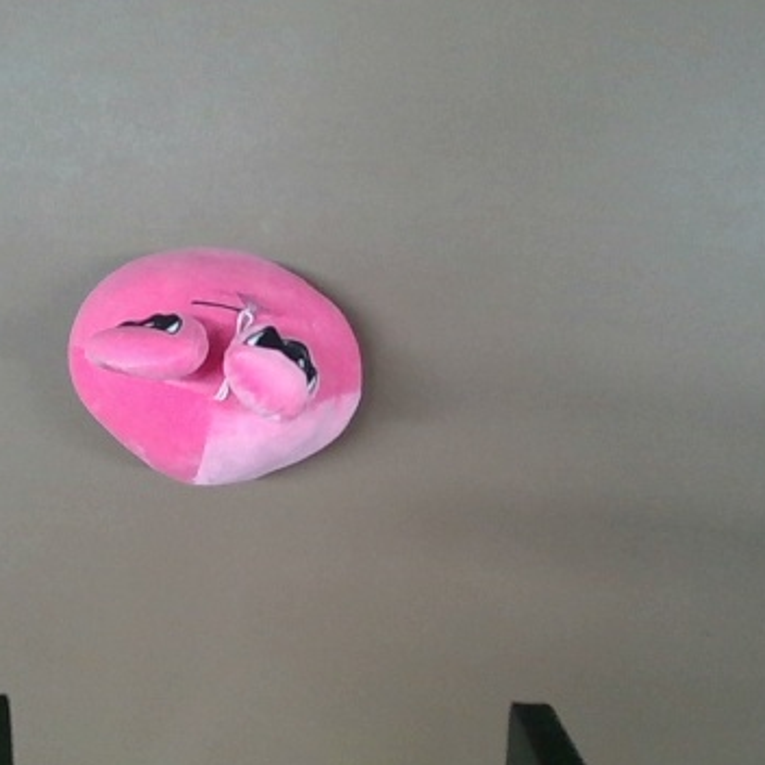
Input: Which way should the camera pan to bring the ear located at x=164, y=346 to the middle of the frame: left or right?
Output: left
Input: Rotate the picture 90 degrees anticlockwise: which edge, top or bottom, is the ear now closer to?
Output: bottom
